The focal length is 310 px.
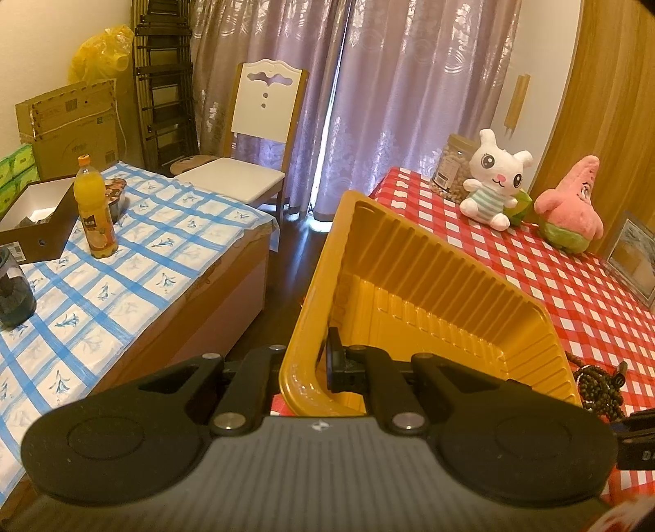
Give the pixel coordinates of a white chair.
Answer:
(254,135)

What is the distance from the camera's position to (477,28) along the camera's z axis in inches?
38.24

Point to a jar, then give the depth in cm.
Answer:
[449,168], 58.6 cm

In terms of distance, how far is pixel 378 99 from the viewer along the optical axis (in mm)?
1372

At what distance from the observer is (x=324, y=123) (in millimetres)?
1527

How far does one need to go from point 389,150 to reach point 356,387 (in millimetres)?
1559

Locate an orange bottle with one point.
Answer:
(96, 213)

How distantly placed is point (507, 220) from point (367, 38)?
1.251 m

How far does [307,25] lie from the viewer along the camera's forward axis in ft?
4.110

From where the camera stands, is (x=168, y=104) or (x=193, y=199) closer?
(x=193, y=199)

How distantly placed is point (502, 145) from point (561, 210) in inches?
22.28

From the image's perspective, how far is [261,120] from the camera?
4.382 ft

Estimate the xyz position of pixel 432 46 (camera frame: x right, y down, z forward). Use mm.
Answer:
(552, -1037, 1154)

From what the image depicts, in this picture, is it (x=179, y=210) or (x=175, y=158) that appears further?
(x=175, y=158)

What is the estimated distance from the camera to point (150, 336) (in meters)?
0.552

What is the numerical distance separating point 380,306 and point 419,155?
1426 millimetres

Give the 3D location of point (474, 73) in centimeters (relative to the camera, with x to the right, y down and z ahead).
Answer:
(73.6, -88.8, 112.3)

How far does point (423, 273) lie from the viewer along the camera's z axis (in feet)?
0.909

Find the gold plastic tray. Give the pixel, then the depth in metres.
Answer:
(414, 265), 0.274 metres

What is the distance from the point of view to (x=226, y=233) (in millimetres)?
824

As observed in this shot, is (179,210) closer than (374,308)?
No
